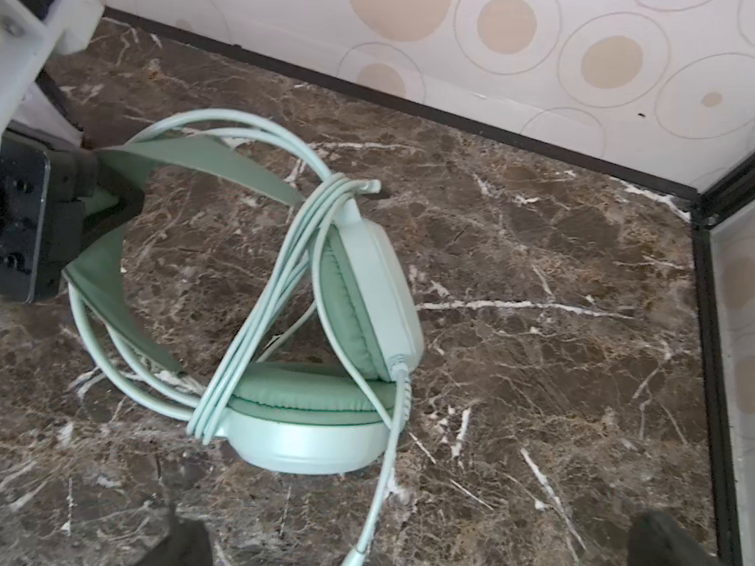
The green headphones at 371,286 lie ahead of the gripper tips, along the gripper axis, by 15.4 centimeters.
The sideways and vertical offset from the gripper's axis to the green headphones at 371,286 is 2.4 centimeters to the left and 3.0 centimeters down.
